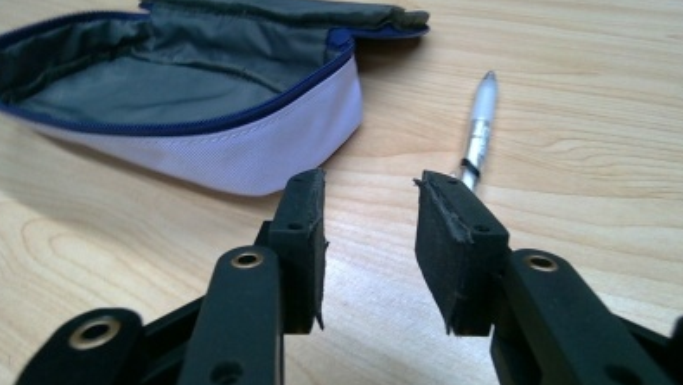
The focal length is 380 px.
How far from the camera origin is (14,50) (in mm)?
228

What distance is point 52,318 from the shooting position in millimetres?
150

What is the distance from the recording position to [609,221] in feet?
0.52

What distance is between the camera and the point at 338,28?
8.32 inches

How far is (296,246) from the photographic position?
2.92 inches

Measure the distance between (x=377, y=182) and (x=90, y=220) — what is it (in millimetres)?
142

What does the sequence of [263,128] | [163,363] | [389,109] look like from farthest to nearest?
[389,109] > [263,128] > [163,363]

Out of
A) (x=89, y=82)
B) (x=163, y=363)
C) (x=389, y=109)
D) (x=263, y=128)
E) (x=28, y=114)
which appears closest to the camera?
(x=163, y=363)

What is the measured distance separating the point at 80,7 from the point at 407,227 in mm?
410

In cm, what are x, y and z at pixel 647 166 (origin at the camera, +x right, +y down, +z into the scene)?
(14.5, -1.2, 17.7)

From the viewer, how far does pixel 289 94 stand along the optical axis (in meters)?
0.15

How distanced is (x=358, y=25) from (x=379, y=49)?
0.214 ft

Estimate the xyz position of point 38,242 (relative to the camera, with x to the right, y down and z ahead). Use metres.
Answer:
(-0.143, 0.024, 0.177)

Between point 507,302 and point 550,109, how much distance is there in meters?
0.18

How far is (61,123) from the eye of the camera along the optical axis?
0.16 meters

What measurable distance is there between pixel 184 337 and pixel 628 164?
0.20 meters

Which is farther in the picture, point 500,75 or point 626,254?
point 500,75

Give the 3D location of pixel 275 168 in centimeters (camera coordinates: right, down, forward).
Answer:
(-2.7, -1.0, 15.7)

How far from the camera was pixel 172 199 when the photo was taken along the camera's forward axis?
188mm

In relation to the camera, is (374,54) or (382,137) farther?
(374,54)

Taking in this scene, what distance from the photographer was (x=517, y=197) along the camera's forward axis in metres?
0.17

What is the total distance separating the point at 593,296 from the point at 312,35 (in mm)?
199

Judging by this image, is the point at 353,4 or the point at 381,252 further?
the point at 353,4
